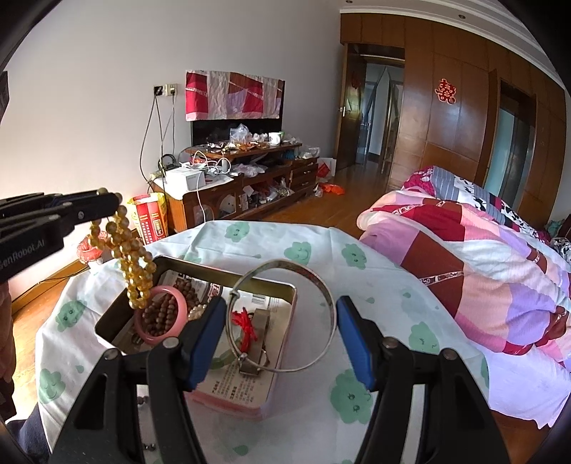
range the surface at 435,347 to the surface at 282,415	205 millimeters
direct distance the cluttered TV cabinet located at 250,186–the surface at 263,72	1117 millimeters
open tin box (x, y)	228,277
